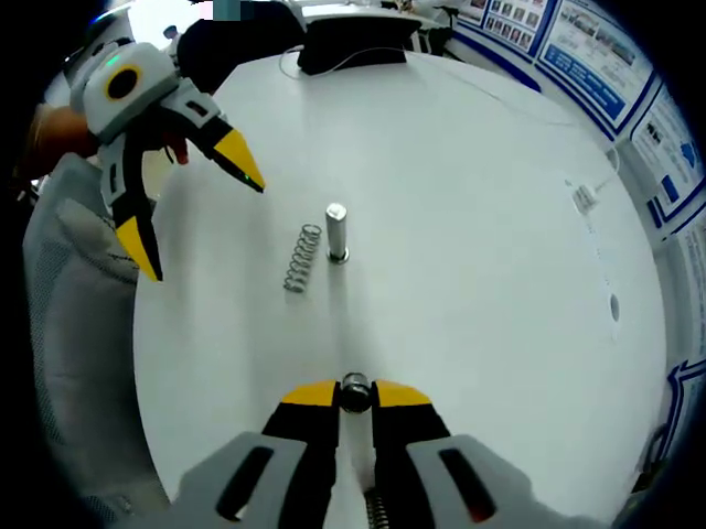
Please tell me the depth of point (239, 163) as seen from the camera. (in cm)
12.9 cm.
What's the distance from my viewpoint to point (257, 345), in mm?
151 mm.
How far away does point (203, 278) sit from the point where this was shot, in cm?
16.5 cm.
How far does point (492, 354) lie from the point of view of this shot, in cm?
15.5 cm.
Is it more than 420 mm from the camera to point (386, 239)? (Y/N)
N.
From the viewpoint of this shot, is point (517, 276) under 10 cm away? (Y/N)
N.
